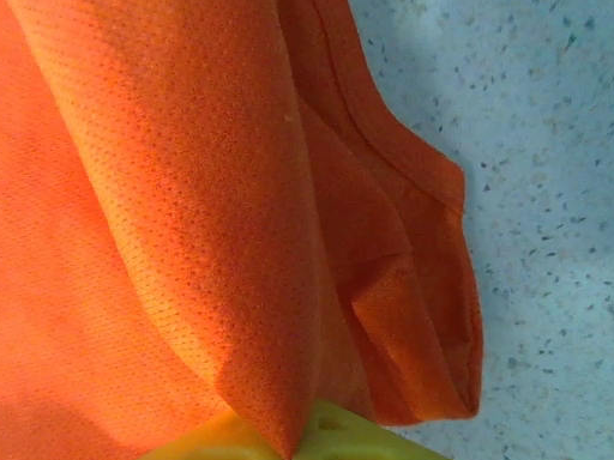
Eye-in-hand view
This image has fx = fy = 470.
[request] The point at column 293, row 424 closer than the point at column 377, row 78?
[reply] Yes
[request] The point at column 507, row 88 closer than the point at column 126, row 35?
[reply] No
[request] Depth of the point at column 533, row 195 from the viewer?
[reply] About 0.178 m
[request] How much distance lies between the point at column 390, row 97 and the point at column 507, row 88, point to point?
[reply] About 0.044 m
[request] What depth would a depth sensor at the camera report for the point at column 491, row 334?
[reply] About 0.175 m
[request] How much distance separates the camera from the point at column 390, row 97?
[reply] About 0.173 m
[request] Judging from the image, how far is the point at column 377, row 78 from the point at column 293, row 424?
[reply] About 0.132 m
